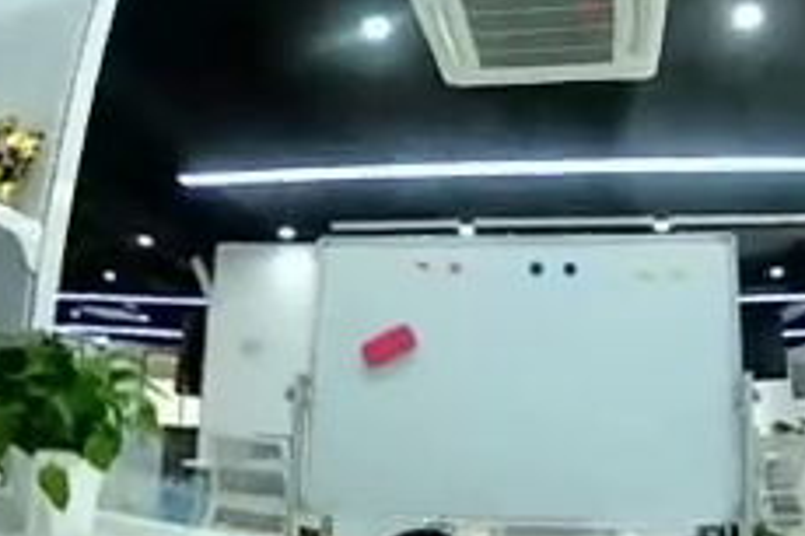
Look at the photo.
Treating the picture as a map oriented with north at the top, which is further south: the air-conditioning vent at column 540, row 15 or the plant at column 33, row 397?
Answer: the plant
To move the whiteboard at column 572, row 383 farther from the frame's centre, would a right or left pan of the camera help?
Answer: left
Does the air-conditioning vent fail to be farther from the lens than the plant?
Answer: no
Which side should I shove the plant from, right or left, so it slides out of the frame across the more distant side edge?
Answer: left
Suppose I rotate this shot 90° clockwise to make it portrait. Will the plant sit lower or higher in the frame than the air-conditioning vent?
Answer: higher
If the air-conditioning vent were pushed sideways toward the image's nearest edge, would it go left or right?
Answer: right
